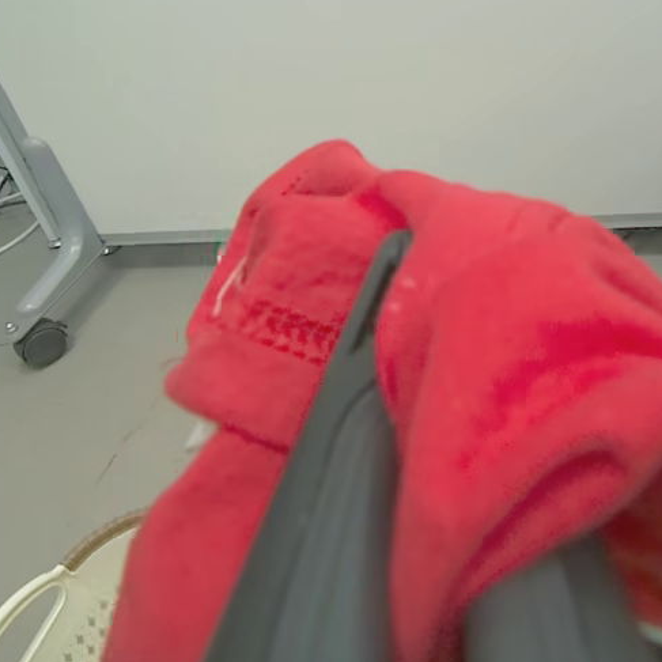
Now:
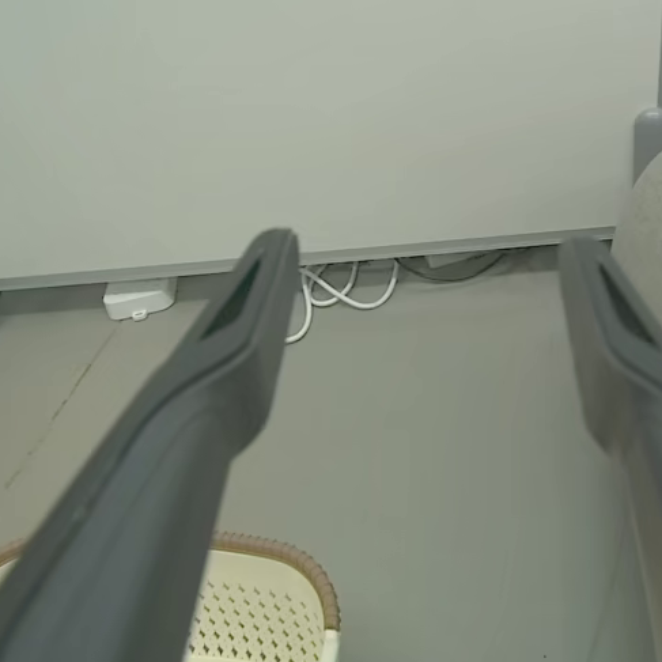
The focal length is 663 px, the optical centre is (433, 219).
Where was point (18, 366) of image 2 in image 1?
[136, 320]
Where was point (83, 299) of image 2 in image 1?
[198, 256]
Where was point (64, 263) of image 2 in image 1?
[180, 221]
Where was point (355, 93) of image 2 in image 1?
[481, 54]
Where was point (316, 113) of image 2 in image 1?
[437, 76]
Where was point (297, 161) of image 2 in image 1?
[414, 126]
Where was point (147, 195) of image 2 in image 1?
[262, 157]
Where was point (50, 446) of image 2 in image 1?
[165, 404]
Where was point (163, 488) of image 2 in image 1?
on the gripper
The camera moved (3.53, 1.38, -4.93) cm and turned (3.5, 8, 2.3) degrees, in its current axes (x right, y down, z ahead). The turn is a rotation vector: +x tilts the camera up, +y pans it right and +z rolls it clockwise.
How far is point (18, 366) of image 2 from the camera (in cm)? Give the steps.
In image 1: (136, 320)
Lens distortion: small
With the camera's turn undone = (136, 320) rotated by (-3.5, -8, -2.3) degrees = (18, 386)
Shift in y = 386 - 366 = 20 px
Pixels from centre = 386 - 219 = 167 px
Depth = (focal length * move down - pixels from centre * move ahead) / shift = (663 * 1.38 - 167 * (-4.93)) / 20 = (914.94 - (-823.31)) / 20 = 1738.25 / 20 = 86.9 cm
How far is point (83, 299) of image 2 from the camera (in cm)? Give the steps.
In image 1: (198, 256)
Lens distortion: small
With the camera's turn undone = (198, 256) rotated by (-3.5, -8, -2.3) degrees = (88, 313)
Shift in y = 313 - 299 = 14 px
Pixels from centre = 313 - 219 = 94 px
Depth = (focal length * move down - pixels from centre * move ahead) / shift = (663 * 1.38 - 94 * (-4.93)) / 14 = (914.94 - (-463.42)) / 14 = 1378.36 / 14 = 98.5 cm
